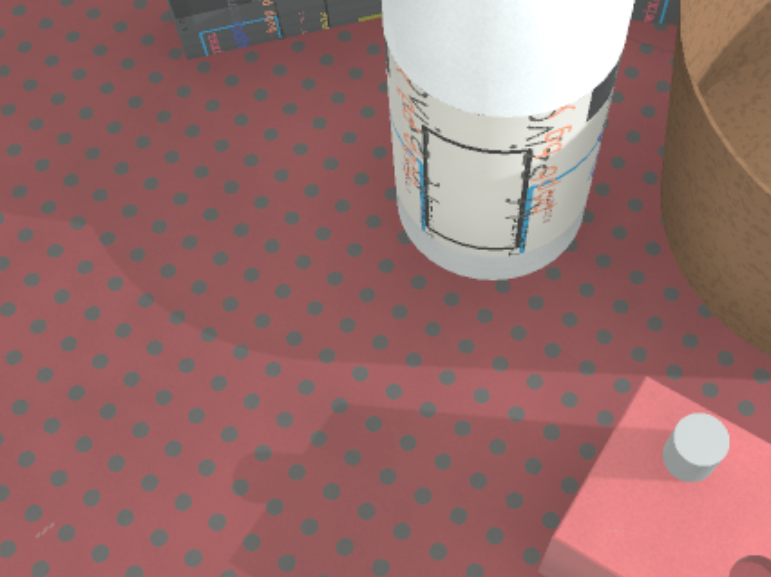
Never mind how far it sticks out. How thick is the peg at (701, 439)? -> about 1.3 cm
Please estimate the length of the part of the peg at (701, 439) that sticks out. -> about 1.3 cm
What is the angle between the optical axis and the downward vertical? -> about 26 degrees
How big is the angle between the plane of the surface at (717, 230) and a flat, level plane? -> about 83 degrees
